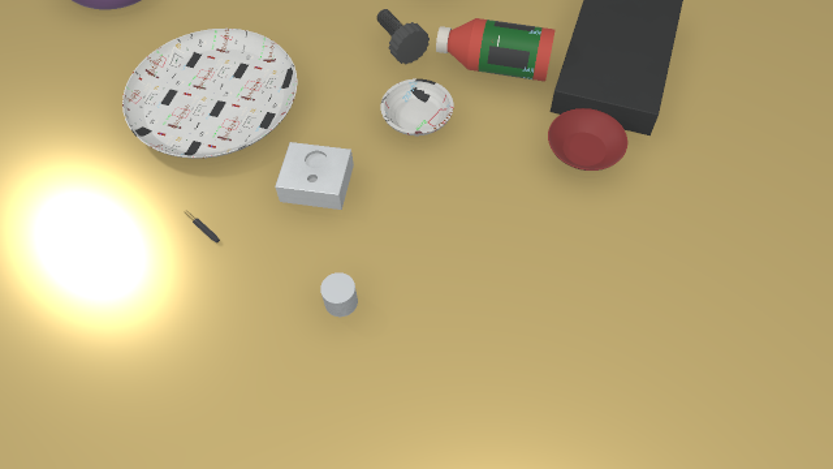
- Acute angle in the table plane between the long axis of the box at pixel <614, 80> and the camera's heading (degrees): 21
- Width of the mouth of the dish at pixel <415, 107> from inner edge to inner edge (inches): 3
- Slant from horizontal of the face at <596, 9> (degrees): 0
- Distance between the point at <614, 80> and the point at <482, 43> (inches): 6
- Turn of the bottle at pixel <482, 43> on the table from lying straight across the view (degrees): 13
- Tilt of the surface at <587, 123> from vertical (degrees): 50
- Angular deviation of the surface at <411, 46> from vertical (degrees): 0
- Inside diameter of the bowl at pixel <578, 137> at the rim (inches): 3
